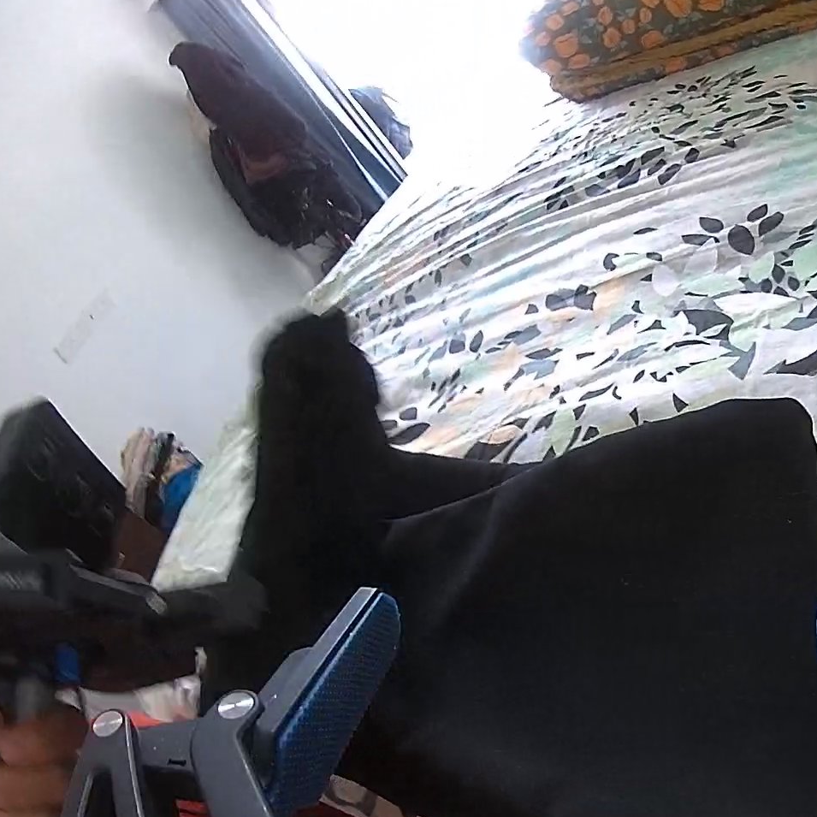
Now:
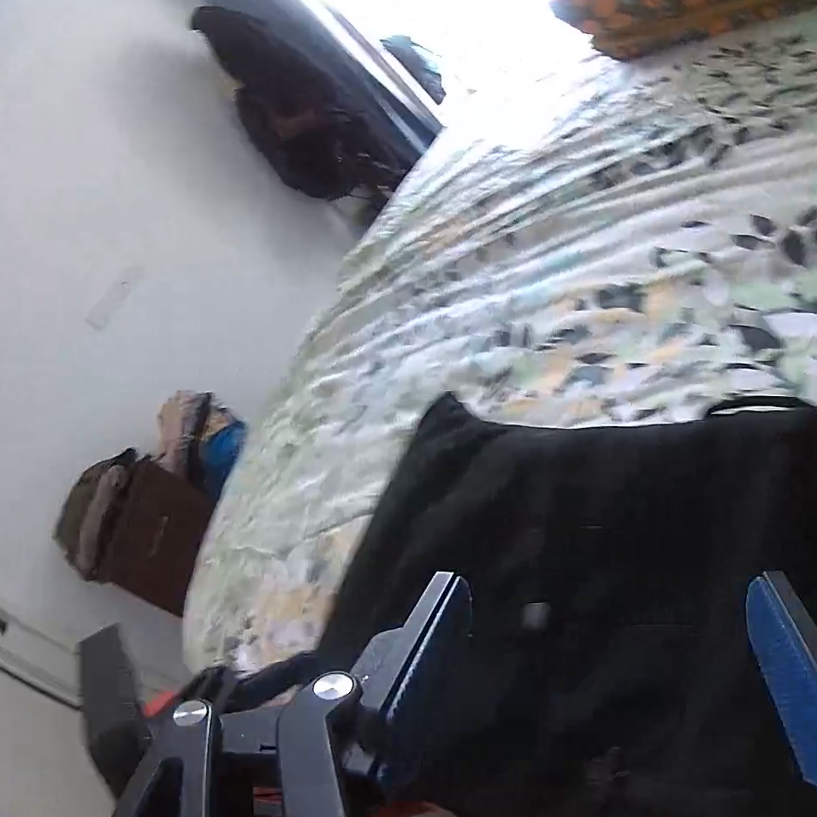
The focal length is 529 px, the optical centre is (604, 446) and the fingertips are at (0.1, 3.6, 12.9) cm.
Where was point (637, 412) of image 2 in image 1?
[586, 394]
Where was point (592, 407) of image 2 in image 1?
[540, 395]
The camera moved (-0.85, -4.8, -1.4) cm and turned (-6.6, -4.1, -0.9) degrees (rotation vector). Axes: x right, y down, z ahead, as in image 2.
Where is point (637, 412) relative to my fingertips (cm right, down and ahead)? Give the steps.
Match in image 1: (586, 394)
Lens distortion: small
Without the rotation = (586, 394) rotated by (6.6, 4.1, 0.9) degrees = (625, 331)
Parallax in y = 331 − 412 = -81 px
Pixels from centre = 331 − 446 = -115 px
Depth = (focal length × move down − pixels from centre × move ahead) / parallax = (529 × (-4.8) − (-115) × (-1.4)) / (-81) = (-2539.2 − 161) / (-81) = -2700.2 / (-81) = 33.3 cm
Right of the camera = (x − centre x) × depth / focal length = (637 − 604) × 33.3 / 529 = 2.1 cm
Down from the camera = (y − centre y) × depth / focal length = (412 − 446) × 33.3 / 529 = -2.1 cm
From the fingertips = (right, down, depth) − fingertips = (2.1, -2.1, 33.3) − (0.1, 3.6, 12.9) = (2.0, -5.7, 20.4) cm
Between the fingers? no
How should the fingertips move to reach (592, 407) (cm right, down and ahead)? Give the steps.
Match in image 1: (540, 395)
Lens distortion: small
Without the rotation = (540, 395) rotated by (6.6, 4.1, 0.9) degrees = (579, 332)
Parallax in y = 332 − 407 = -75 px
Pixels from centre = 332 − 446 = -114 px
Depth = (focal length × move down − pixels from centre × move ahead) / parallax = (529 × (-4.8) − (-114) × (-1.4)) / (-75) = (-2539.2 − 159.6) / (-75) = -2698.8 / (-75) = 36.0 cm
Right of the camera = (x − centre x) × depth / focal length = (592 − 604) × 36.0 / 529 = -0.8 cm
Down from the camera = (y − centre y) × depth / focal length = (407 − 446) × 36.0 / 529 = -2.7 cm
From the fingertips = (right, down, depth) − fingertips = (-0.8, -2.7, 36.0) − (0.1, 3.6, 12.9) = (-0.9, -6.3, 23.1) cm
Between the fingers? no
